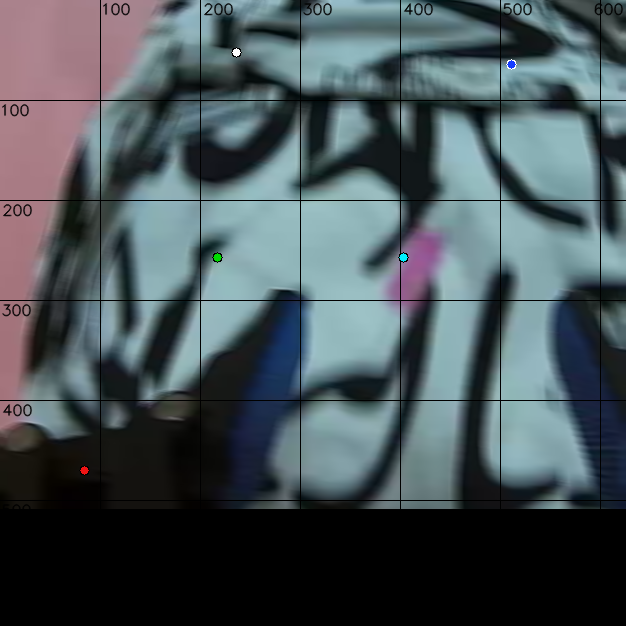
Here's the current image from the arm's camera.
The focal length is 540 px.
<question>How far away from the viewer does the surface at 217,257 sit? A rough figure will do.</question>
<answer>Approx. 0.23 m</answer>
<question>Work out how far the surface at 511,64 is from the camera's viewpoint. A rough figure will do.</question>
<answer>Approx. 0.25 m</answer>
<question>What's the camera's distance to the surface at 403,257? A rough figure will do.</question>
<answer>Approx. 0.23 m</answer>
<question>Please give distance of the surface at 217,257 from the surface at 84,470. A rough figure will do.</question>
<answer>Approx. 0.16 m</answer>
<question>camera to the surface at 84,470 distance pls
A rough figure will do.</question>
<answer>Approx. 0.08 m</answer>
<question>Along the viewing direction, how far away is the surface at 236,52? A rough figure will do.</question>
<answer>Approx. 0.25 m</answer>
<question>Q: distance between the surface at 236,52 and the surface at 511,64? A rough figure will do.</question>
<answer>Approx. 0.14 m</answer>
